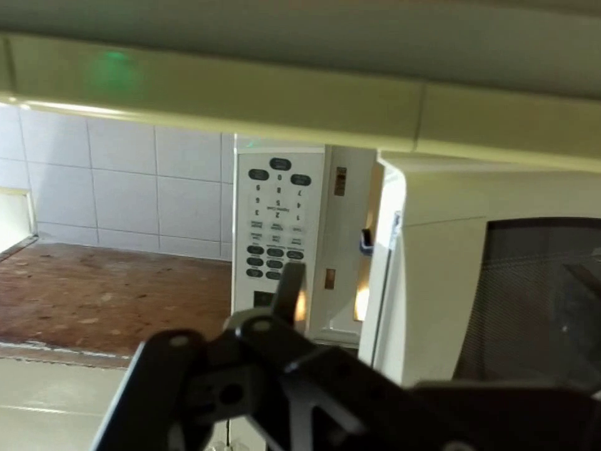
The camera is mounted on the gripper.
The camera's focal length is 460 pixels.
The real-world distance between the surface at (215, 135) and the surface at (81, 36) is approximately 0.577 m.
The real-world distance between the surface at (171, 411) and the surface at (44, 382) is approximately 0.565 m.
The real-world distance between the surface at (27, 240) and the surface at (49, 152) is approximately 0.168 m.
